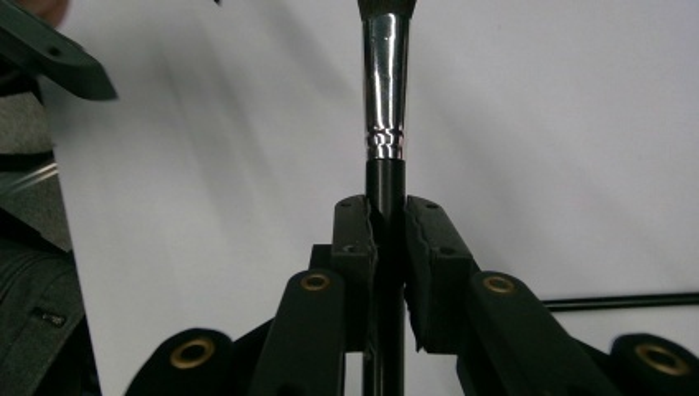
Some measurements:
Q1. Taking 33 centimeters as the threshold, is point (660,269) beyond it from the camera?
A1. no

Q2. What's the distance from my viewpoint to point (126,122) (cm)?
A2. 24.6

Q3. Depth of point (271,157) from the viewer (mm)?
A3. 218

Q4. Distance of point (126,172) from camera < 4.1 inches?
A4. no

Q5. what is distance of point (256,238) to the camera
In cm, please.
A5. 19.8

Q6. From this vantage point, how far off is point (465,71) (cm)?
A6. 22.2

